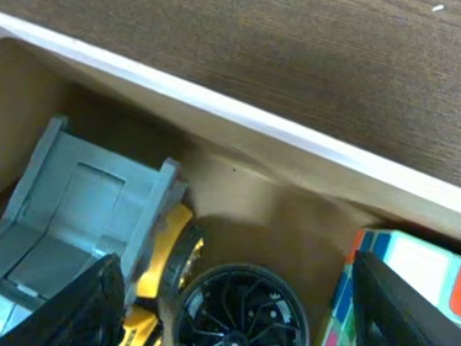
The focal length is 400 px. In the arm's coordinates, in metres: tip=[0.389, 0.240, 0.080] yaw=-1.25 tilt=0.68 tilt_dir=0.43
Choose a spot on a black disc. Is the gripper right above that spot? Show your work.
Black disc: at (239, 317)
Where the gripper would land: (244, 254)
Error right in the image ~ -0.001 m
Error up in the image ~ -0.022 m
Image right, in the arm's axes = (cos(yaw), sin(yaw)) = (cos(-1.25), sin(-1.25)) = (0.315, -0.949)
Image up, in the arm's axes = (-sin(yaw), cos(yaw)) = (0.949, 0.315)
Move = error right * image right + error up * image up = -0.001 * (0.315, -0.949) + (-0.022) * (0.949, 0.315) = (-0.021, -0.006) m
Goal = tip + move = (0.389, 0.240) + (-0.021, -0.006) = (0.368, 0.234) m
Distance to move = sqrt((-0.021)**2 + (-0.006)**2) = 0.022 m
Lined up (within 0.02 m)? 0.022 >= 0.02, so no
